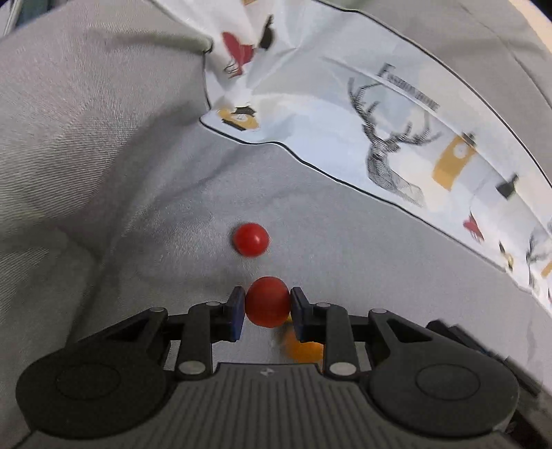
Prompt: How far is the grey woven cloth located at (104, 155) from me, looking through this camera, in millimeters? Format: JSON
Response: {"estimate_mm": 123}

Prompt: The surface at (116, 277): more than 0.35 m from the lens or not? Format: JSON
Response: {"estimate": false}

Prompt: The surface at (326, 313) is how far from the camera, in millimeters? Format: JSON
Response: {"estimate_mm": 99}

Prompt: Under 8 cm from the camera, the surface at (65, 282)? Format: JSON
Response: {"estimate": false}

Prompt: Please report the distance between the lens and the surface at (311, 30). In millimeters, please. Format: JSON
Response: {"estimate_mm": 298}

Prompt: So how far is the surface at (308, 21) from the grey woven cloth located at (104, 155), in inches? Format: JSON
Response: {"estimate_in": 13.9}

